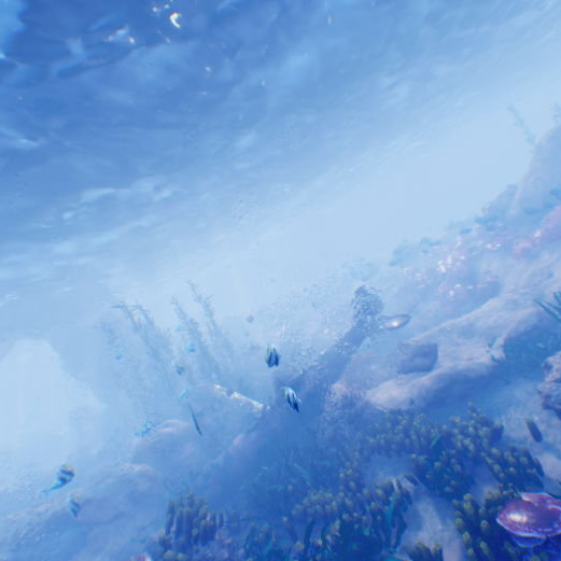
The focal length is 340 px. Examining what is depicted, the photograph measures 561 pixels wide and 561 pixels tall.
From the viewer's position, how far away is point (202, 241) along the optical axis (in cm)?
3753

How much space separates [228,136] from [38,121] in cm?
824

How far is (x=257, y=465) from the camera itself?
10486mm

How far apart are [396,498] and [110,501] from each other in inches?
403

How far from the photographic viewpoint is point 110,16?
826 cm

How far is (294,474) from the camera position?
30.4ft

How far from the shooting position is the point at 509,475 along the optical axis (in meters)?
6.36

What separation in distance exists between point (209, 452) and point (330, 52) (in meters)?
17.1

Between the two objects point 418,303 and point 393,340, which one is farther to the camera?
point 418,303

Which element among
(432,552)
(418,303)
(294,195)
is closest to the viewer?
(432,552)

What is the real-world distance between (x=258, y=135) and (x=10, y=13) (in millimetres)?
12061

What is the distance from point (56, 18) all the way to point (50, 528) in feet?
51.3

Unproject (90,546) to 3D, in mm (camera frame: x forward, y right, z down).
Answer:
(11570, -6292, 8868)

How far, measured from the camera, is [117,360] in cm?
2975

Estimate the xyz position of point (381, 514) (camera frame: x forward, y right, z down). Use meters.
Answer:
(7.01, 2.11, 4.85)

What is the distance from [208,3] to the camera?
359 inches

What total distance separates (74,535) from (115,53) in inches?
616

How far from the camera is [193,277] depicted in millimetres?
63630

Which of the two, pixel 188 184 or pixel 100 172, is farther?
pixel 188 184

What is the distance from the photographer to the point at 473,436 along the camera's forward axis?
7.75 metres

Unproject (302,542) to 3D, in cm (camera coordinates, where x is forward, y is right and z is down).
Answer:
(759, 49, 584)

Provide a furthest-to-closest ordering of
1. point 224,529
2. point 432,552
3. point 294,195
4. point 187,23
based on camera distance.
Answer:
point 294,195
point 187,23
point 224,529
point 432,552

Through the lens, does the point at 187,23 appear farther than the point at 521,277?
No
